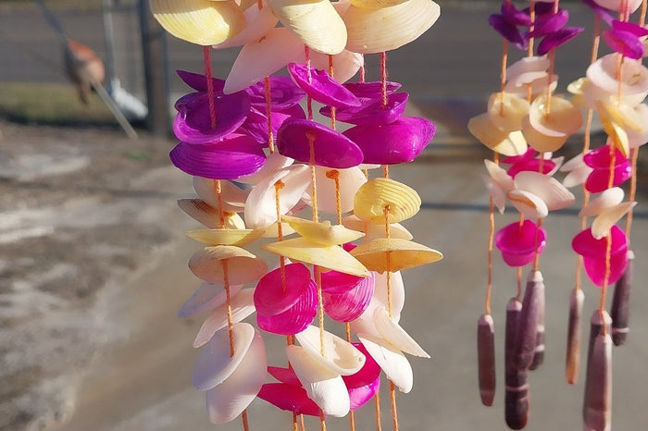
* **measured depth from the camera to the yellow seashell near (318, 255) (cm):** 47.9
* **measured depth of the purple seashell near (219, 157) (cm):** 48.2
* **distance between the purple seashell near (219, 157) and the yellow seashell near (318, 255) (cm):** 5.6
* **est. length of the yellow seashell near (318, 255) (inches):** 1.6
